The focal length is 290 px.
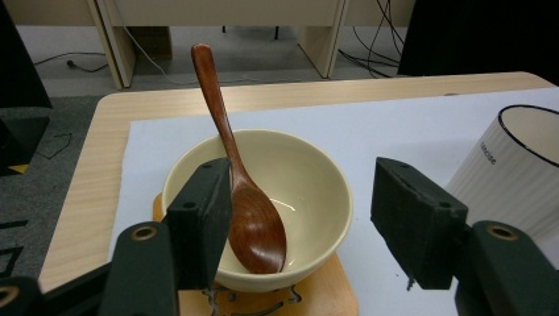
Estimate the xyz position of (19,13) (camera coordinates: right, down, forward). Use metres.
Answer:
(-1.120, -0.626, 1.232)

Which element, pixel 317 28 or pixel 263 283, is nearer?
pixel 263 283

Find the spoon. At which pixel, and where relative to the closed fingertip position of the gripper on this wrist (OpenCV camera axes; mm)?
(244, 198), offset (-35, 23, 95)

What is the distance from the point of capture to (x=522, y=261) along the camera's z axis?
0.054 meters

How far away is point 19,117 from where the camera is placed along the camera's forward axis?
4.272 feet

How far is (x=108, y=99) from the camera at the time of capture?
1.285ft

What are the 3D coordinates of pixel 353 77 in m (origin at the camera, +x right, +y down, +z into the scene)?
(0.507, -0.538, 1.889)

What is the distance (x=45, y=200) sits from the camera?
99.5 cm

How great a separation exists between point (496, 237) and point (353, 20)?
5.898 ft

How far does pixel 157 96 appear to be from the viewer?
40.6 cm

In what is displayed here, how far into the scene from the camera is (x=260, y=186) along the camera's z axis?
243 mm

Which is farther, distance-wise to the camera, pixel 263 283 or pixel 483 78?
pixel 483 78

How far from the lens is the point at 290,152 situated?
0.229 metres

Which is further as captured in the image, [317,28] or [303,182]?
[317,28]

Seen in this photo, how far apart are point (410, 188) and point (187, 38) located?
7.644ft

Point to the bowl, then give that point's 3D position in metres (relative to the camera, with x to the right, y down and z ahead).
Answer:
[310, 190], at (0.026, 0.026, 0.227)

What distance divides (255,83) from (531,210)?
1.617 meters

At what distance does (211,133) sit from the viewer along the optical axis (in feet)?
1.074

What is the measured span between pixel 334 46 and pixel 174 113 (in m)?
1.534
